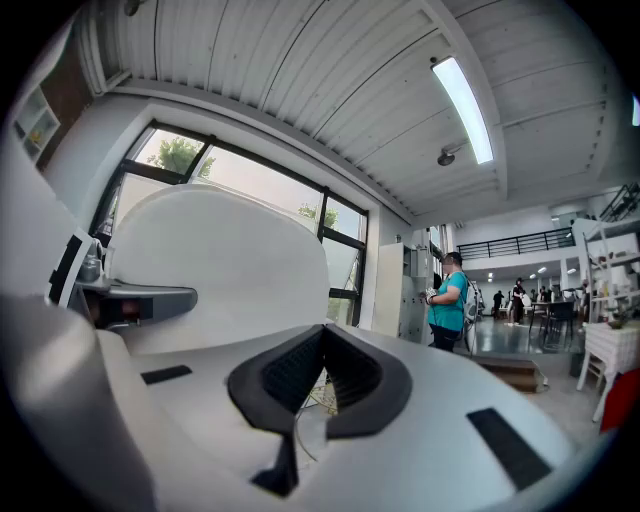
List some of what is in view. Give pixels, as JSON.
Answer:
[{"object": "cushion", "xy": [216, 265]}]

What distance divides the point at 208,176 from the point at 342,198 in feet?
6.07

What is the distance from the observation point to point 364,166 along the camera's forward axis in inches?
78.67

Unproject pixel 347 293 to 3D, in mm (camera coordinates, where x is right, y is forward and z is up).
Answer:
(348, 2147, -595)

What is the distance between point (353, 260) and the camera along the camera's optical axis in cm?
240.8

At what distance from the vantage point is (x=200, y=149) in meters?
1.21

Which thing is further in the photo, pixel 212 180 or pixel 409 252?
pixel 409 252

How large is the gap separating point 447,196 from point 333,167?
6.834ft

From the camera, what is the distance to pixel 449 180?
5.938ft

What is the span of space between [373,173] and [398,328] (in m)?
2.21

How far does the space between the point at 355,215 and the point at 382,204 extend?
0.52 meters

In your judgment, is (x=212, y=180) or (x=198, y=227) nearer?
(x=198, y=227)

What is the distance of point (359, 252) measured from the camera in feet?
8.00

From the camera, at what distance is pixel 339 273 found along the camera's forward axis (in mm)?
2230

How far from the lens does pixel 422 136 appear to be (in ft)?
4.34

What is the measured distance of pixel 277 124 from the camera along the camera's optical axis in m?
1.37

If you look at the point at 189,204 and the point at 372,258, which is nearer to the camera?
the point at 189,204

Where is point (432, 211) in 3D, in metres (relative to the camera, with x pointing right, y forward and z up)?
(2.218, 2.646, 0.840)
